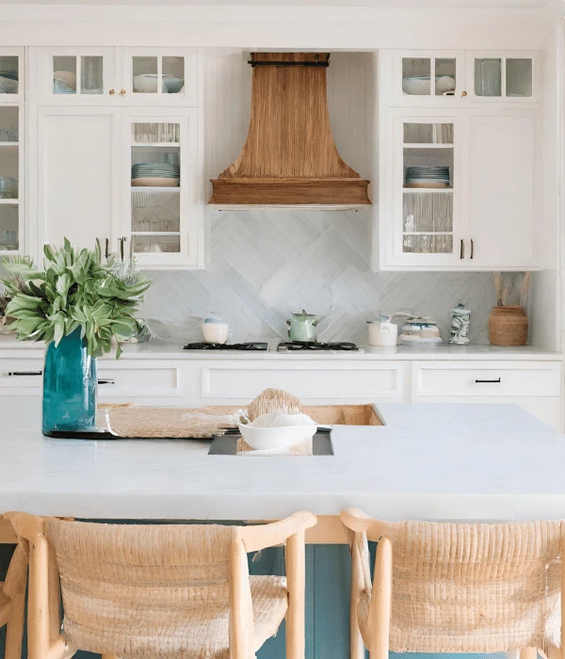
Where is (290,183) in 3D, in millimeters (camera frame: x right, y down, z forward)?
(42, -769, 3857)

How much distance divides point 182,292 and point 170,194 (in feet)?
2.10

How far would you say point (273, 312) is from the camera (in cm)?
432

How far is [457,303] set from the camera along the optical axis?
14.1 feet

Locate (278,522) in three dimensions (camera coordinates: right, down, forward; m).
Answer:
(-0.01, 0.35, 1.32)

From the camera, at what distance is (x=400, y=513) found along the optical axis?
1.43m

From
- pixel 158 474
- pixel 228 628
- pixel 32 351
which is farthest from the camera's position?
pixel 32 351

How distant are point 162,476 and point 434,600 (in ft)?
1.98

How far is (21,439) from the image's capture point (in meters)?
1.93

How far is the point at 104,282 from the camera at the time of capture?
1.94m

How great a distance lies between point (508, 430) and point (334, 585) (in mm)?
649

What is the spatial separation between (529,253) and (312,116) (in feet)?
4.53

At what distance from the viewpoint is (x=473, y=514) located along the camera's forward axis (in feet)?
4.69

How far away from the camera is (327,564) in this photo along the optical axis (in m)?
1.81

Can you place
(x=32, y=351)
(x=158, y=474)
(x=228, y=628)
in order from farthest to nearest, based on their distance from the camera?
(x=32, y=351) → (x=158, y=474) → (x=228, y=628)

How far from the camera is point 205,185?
13.1 feet

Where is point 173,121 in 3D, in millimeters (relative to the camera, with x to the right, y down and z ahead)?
(-576, -1100, 3893)

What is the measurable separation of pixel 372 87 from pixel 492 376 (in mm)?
1733

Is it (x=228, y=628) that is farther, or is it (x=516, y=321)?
(x=516, y=321)

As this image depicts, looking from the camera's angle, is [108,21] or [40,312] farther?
[108,21]

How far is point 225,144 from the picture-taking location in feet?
13.9

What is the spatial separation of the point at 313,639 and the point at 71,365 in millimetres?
939
